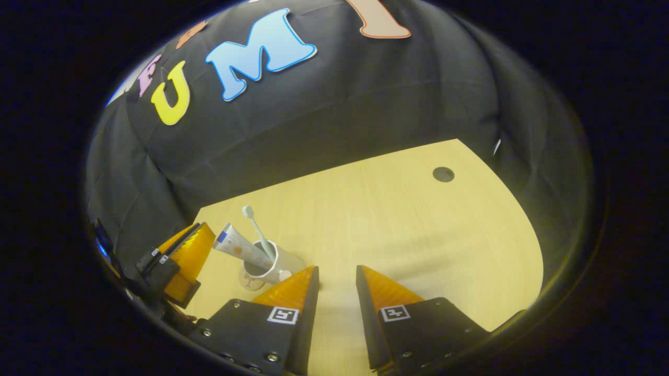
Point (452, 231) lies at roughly 24 centimetres from the camera.
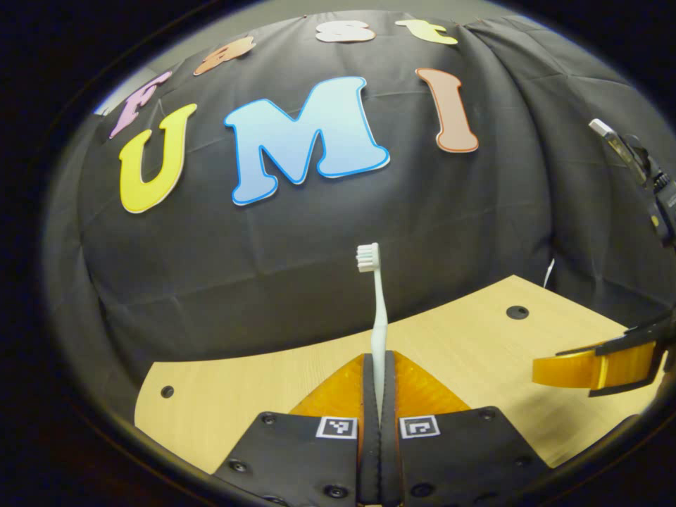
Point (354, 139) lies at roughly 52 centimetres from the camera.
